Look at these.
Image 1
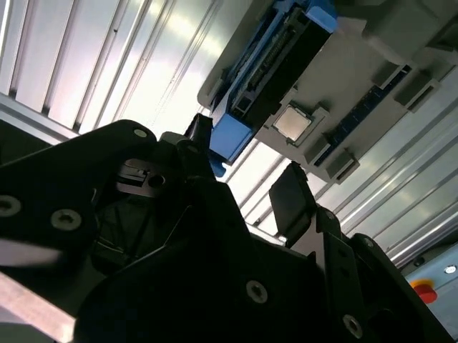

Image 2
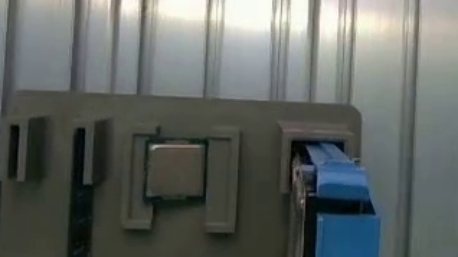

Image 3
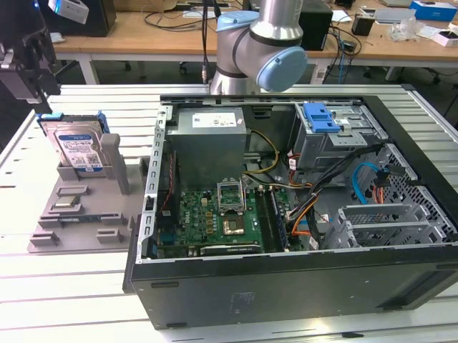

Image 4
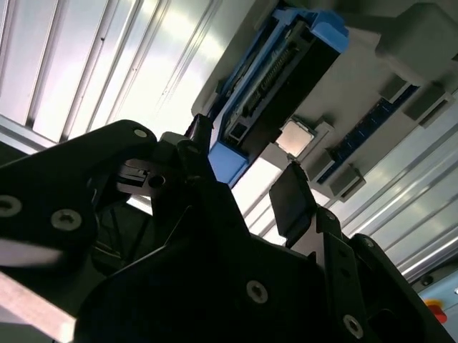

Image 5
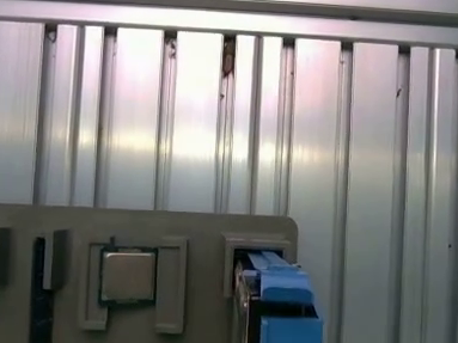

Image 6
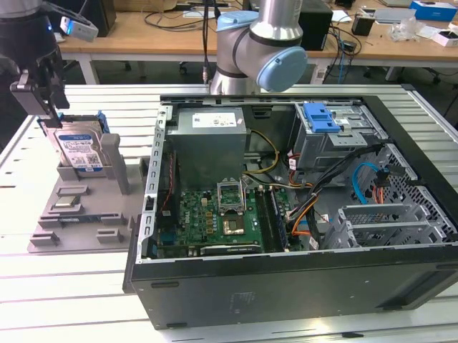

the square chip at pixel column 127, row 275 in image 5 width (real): 3.3 cm
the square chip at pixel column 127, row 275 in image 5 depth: 29.5 cm
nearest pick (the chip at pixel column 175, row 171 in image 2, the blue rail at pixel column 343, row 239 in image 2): the blue rail
